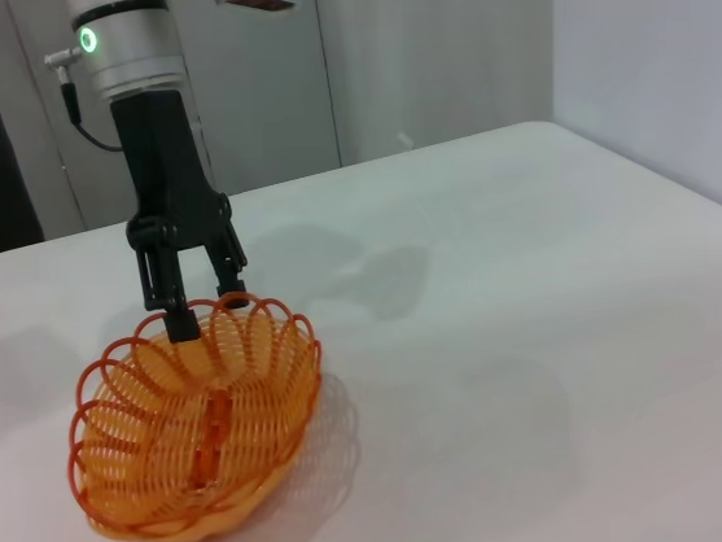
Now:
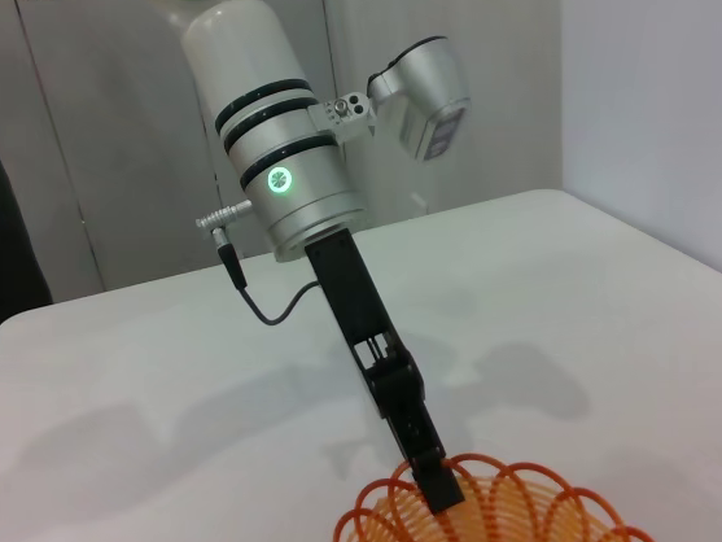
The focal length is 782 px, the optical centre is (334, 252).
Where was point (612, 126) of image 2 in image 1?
[605, 53]
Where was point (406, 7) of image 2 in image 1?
out of view
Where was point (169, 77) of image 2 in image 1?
hidden
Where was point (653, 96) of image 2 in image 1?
[648, 20]
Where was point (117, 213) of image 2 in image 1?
[99, 156]
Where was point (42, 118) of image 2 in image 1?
[18, 58]
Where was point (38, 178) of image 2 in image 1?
[17, 120]
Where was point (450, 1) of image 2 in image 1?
out of view
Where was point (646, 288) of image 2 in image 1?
[637, 218]
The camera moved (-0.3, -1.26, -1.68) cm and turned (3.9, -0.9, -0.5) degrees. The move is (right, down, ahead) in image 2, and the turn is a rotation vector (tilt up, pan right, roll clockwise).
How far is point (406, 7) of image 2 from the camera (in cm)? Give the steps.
Match in image 1: out of view, so can't triangulate
Depth ≈ 138.4 cm
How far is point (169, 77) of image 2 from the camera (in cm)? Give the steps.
Match in image 1: hidden, so can't triangulate
Depth ≈ 205.2 cm
